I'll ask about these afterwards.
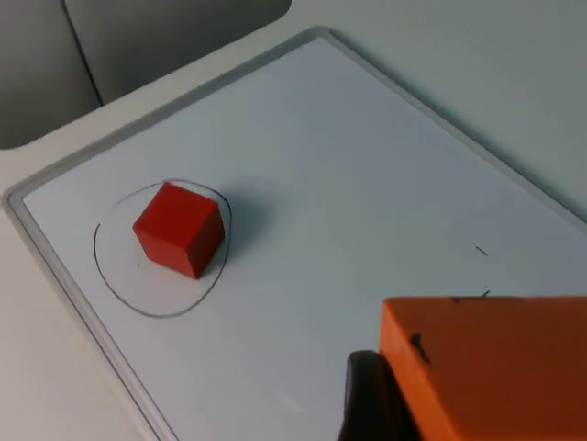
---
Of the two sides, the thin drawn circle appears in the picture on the left.
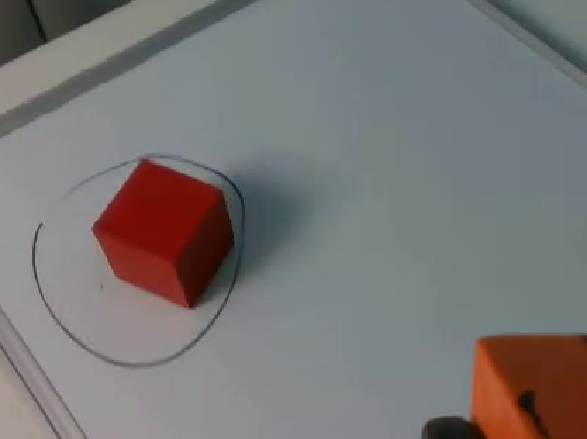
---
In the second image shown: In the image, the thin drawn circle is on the left.
